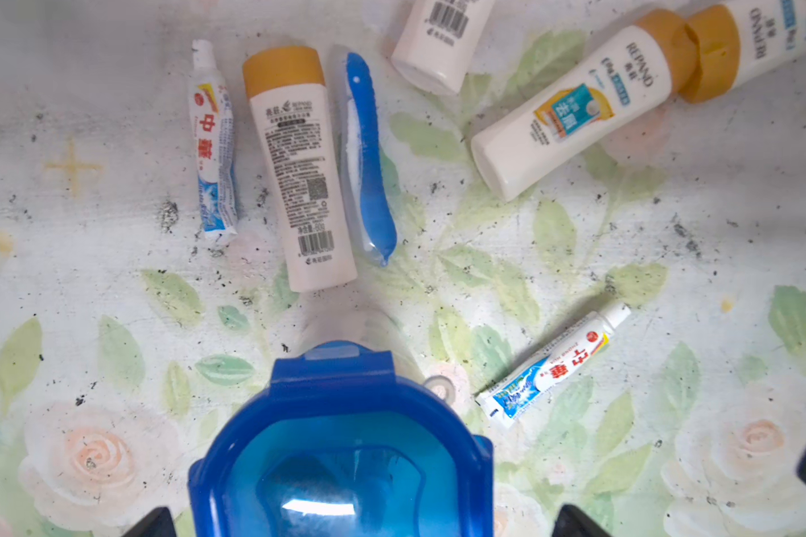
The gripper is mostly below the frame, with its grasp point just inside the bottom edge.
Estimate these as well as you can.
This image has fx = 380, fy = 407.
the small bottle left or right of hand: left
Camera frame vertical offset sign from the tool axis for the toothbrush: up
